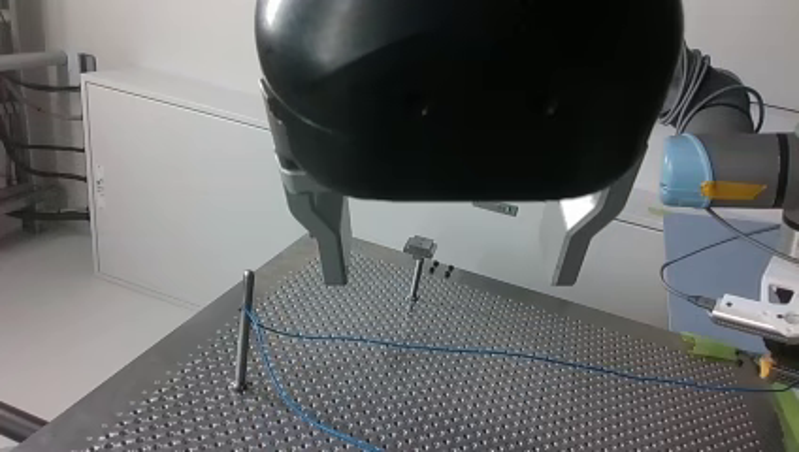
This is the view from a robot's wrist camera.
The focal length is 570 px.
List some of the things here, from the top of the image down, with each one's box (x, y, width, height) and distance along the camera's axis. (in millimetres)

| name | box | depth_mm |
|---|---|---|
| metal post | [0, 51, 68, 21] | 1847 |
| white cabinet | [83, 72, 220, 235] | 1763 |
| metal clamp post | [403, 235, 34, 68] | 856 |
| metal post | [232, 271, 22, 121] | 675 |
| metal post | [0, 403, 47, 40] | 1321 |

